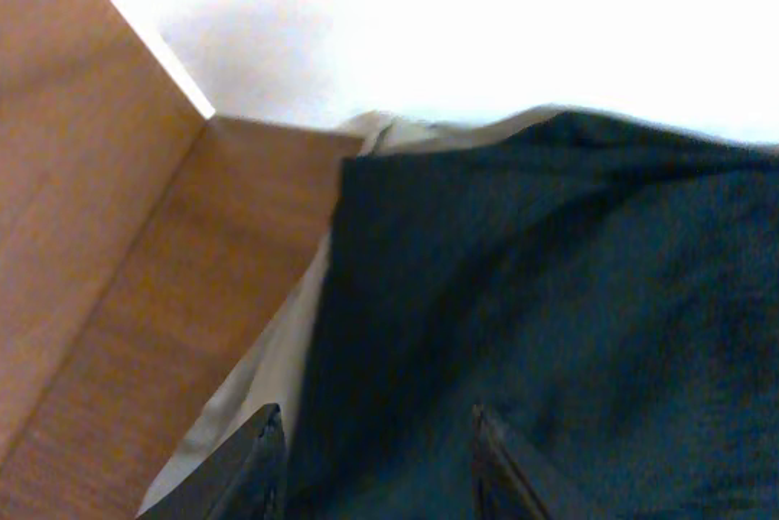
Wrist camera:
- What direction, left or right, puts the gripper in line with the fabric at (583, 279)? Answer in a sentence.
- Measured against the claw, the fabric at (583, 279) lies right.
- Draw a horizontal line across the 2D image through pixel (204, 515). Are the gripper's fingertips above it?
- Yes.
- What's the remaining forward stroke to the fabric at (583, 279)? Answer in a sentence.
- The fingertips would come level with the fabric at (583, 279) after a forward move of 116 mm.
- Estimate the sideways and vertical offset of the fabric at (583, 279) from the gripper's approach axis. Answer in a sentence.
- The in-plane displacement from the gripper axis to the fabric at (583, 279) amounts to 92 mm to the right and 29 mm down.
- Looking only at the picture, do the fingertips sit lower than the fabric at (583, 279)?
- Yes.
